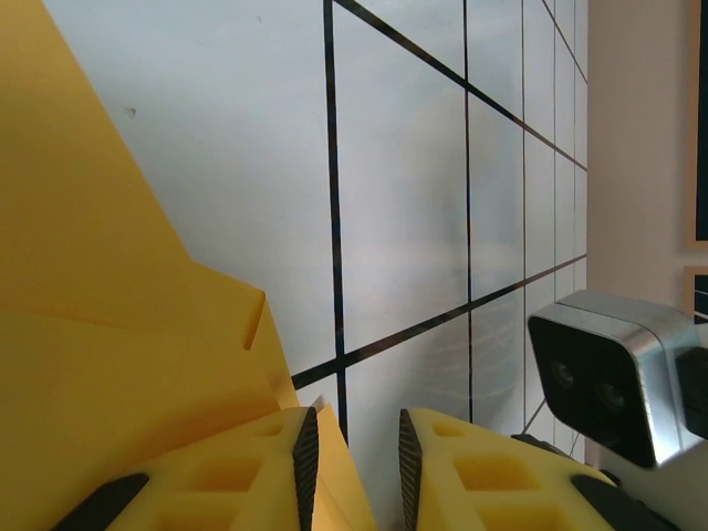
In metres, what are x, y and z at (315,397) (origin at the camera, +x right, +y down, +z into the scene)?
(-0.009, 0.034, 0.113)

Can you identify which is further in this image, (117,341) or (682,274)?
(682,274)

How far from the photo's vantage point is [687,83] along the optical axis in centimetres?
50.8

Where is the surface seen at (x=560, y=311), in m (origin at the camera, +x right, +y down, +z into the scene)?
(0.067, 0.014, 0.139)

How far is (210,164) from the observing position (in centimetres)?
8.6

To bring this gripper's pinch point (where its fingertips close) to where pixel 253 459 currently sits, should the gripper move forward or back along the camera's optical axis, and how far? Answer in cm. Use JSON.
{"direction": "back", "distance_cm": 2.4}

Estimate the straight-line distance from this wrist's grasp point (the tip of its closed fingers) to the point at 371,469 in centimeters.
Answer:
5.2

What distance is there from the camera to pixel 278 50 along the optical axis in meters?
0.100

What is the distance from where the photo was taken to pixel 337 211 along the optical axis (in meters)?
0.120

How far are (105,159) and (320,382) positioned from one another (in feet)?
0.240

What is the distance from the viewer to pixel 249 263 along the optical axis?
0.311 feet

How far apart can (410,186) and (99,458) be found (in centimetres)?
12.1

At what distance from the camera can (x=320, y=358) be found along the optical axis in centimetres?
11.5

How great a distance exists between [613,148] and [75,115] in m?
0.624

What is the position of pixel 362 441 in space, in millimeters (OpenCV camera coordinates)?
(3, 53, 132)

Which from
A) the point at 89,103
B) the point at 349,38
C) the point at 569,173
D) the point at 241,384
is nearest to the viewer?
the point at 89,103

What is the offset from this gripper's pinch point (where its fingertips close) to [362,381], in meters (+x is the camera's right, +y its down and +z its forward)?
(0.002, 0.000, 0.038)

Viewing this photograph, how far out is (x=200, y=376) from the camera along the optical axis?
0.078 metres

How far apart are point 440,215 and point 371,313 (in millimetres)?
62

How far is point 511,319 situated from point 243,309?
208 millimetres

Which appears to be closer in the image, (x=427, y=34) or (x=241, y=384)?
(x=241, y=384)

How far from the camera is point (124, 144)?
0.236 feet

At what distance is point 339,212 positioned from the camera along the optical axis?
12.0 centimetres

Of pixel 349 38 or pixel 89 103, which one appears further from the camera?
pixel 349 38

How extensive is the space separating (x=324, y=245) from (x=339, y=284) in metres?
0.012

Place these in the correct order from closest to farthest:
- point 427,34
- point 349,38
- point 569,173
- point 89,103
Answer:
1. point 89,103
2. point 349,38
3. point 427,34
4. point 569,173

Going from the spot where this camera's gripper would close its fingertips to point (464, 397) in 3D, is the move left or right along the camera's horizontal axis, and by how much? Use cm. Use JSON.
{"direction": "right", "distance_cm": 5.0}
